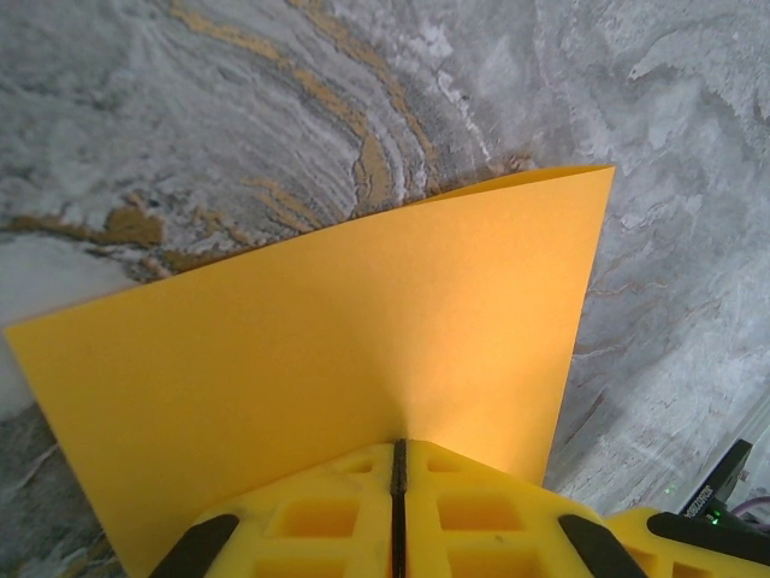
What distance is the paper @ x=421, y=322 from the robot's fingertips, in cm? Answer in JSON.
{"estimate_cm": 3.2}
